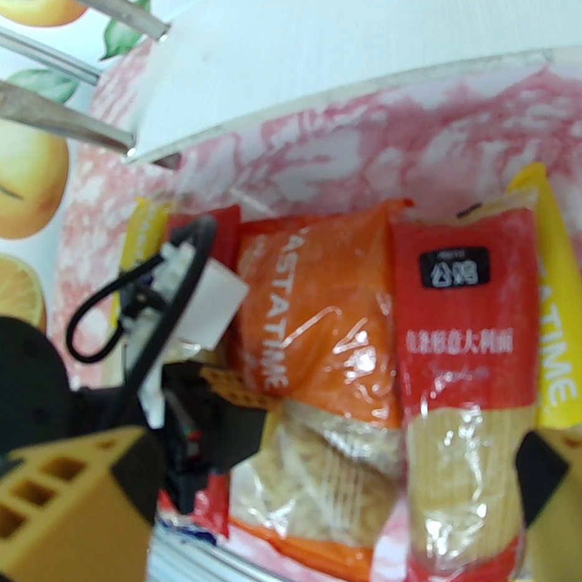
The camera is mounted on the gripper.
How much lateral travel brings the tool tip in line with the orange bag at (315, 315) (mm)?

15 millimetres to the left

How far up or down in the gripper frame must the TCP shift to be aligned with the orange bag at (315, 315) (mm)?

52 millimetres down

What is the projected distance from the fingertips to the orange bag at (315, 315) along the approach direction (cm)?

about 14.1 centimetres

